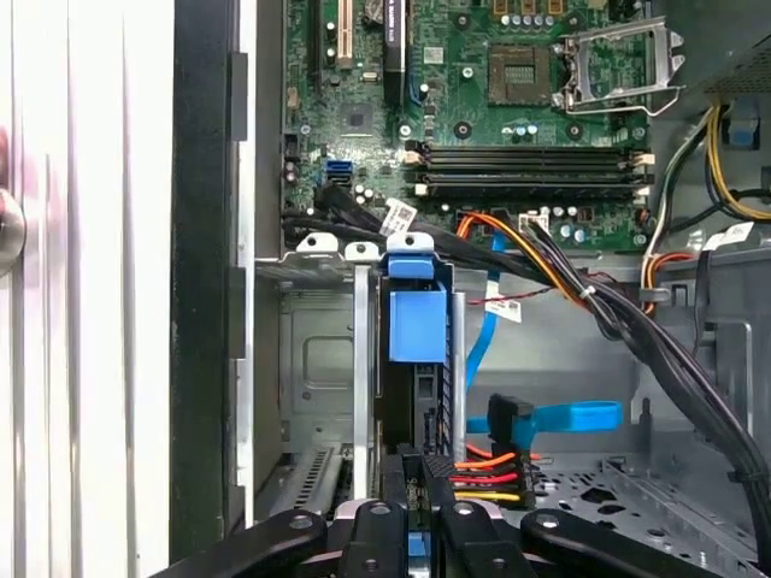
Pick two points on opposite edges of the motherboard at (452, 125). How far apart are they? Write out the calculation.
Real size ≈ 24.5 cm
Edges: (284, 125), (647, 125)
Size in the image = 647 - 284 = 363 px
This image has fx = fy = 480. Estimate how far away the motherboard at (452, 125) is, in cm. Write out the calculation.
Depth = focal length × real size / size in the image = 480 × 24.5 / 363 = 32.4 cm
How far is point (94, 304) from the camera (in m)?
0.341
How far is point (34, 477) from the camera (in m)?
0.339
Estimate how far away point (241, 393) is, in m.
0.168
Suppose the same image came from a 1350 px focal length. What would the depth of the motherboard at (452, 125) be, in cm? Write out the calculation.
Depth = focal length × real size / size in the image = 1350 × 24.5 / 363 = 91.1 cm
